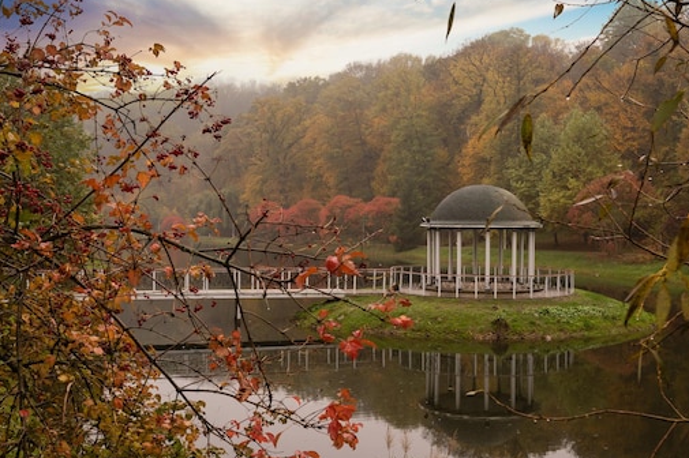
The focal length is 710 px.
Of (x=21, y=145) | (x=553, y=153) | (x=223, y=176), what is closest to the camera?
(x=21, y=145)

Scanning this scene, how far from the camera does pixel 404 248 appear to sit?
44907 mm

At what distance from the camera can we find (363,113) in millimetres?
57266

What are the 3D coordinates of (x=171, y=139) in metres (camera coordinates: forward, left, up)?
(3.86, 0.93, 0.48)

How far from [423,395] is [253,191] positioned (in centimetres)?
4648

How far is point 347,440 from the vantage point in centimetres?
328

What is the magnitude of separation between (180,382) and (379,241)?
33.5m

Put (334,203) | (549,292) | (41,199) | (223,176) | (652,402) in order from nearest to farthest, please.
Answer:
(41,199), (652,402), (549,292), (334,203), (223,176)

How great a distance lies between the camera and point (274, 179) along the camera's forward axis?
197 feet

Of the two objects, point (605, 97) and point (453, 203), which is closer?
point (453, 203)

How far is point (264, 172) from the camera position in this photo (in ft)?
199

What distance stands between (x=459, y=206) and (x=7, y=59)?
72.0 ft

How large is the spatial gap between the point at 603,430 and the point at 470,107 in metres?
41.2

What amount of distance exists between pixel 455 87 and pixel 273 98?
17.0 metres

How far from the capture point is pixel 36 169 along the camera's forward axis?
3.93 metres

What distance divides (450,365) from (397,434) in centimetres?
554

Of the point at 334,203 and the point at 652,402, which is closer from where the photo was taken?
the point at 652,402

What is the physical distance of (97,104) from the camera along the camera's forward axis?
4083mm

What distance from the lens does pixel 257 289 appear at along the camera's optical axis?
24390mm

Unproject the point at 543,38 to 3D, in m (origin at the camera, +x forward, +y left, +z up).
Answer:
(66.74, -18.94, 18.09)

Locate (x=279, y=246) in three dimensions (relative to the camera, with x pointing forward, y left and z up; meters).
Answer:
(3.66, 0.34, -0.09)

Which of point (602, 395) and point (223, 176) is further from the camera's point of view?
point (223, 176)

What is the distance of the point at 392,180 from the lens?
4631cm
